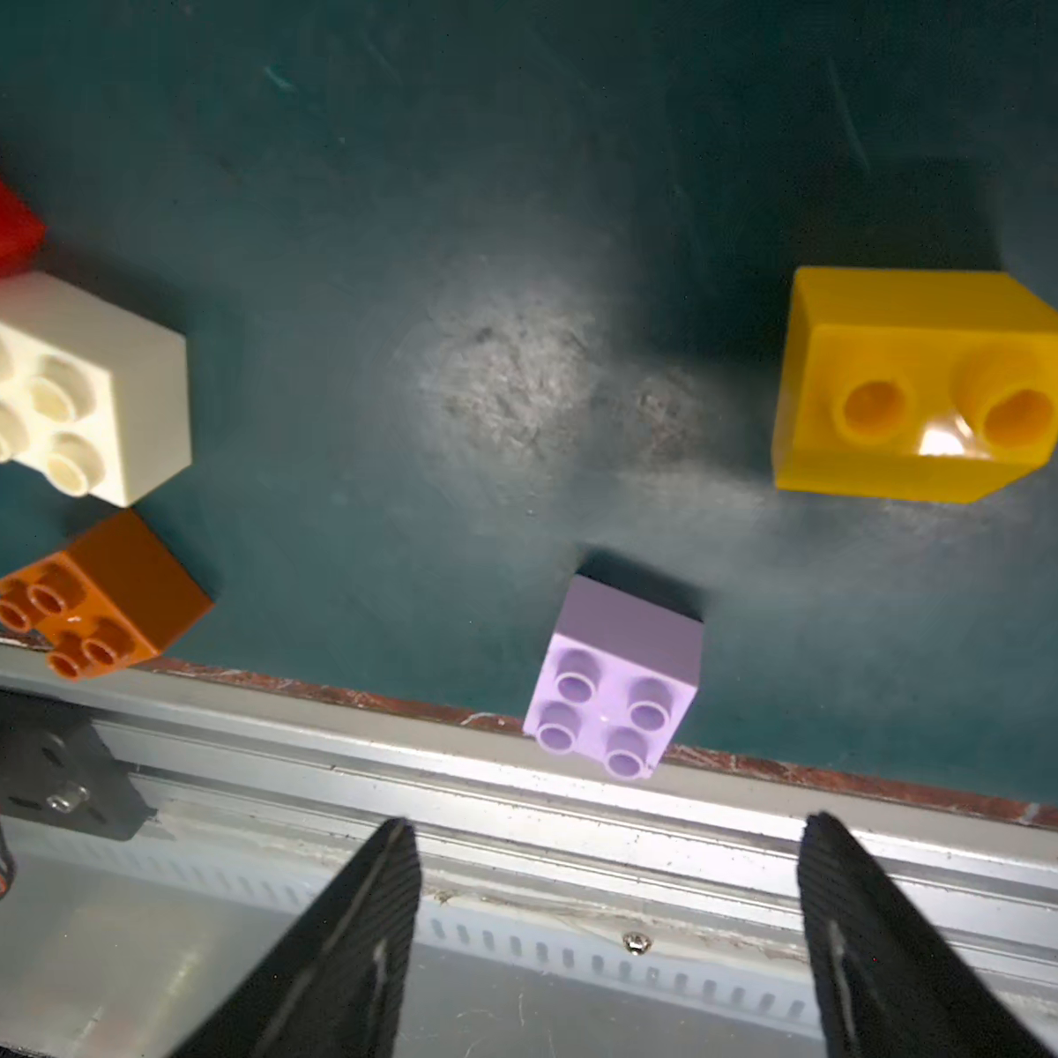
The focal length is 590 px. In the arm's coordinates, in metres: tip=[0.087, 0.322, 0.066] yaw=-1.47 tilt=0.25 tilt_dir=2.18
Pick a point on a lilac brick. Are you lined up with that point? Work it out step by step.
Lilac brick: pixel (617, 677)
Going straight down, the gripper lands at: (632, 685)
Offset right in the picture ~ -0.003 m
Offset up in the picture ~ 0.001 m
Picture right, in the arm's axes = (cos(yaw), sin(yaw)) = (cos(-1.47), sin(-1.47)) = (0.101, -0.995)
Picture up, in the arm's axes = (-sin(yaw), cos(yaw)) = (0.995, 0.101)
Move = offset right * picture right + offset up * picture up = -0.003 * (0.101, -0.995) + 0.001 * (0.995, 0.101) = (0.001, 0.003) m
Goal = tip + move = (0.087, 0.322) + (0.001, 0.003) = (0.088, 0.325) m
Length of the move = sqrt(0.001**2 + 0.003**2) = 0.003 m
Lined up (within 0.02 m)? 0.003 < 0.02, so yes
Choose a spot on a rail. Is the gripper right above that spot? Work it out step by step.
Rail: pixel (925, 878)
Going straight down, the gripper lands at: (632, 685)
Offset right in the picture ~ 0.086 m
Offset up in the picture ~ -0.083 m
Picture right, in the arm's axes = (cos(yaw), sin(yaw)) = (cos(-1.47), sin(-1.47)) = (0.101, -0.995)
Picture up, in the arm's axes = (-sin(yaw), cos(yaw)) = (0.995, 0.101)
Move = offset right * picture right + offset up * picture up = 0.086 * (0.101, -0.995) + (-0.083) * (0.995, 0.101) = (-0.074, -0.094) m
Goal = tip + move = (0.087, 0.322) + (-0.074, -0.094) = (0.013, 0.228) m
Length of the move = sqrt((-0.074)**2 + (-0.094)**2) = 0.120 m
Lined up (within 0.02 m)? 0.120 >= 0.02, so no
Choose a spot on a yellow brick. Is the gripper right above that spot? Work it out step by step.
Yellow brick: pixel (925, 385)
Going straight down, the gripper lands at: (632, 685)
Offset right in the picture ~ 0.036 m
Offset up in the picture ~ 0.067 m
Picture right, in the arm's axes = (cos(yaw), sin(yaw)) = (cos(-1.47), sin(-1.47)) = (0.101, -0.995)
Picture up, in the arm's axes = (-sin(yaw), cos(yaw)) = (0.995, 0.101)
Move = offset right * picture right + offset up * picture up = 0.036 * (0.101, -0.995) + 0.067 * (0.995, 0.101) = (0.070, -0.029) m
Goal = tip + move = (0.087, 0.322) + (0.070, -0.029) = (0.157, 0.293) m
Length of the move = sqrt(0.070**2 + (-0.029)**2) = 0.076 m
Lined up (within 0.02 m)? 0.076 >= 0.02, so no
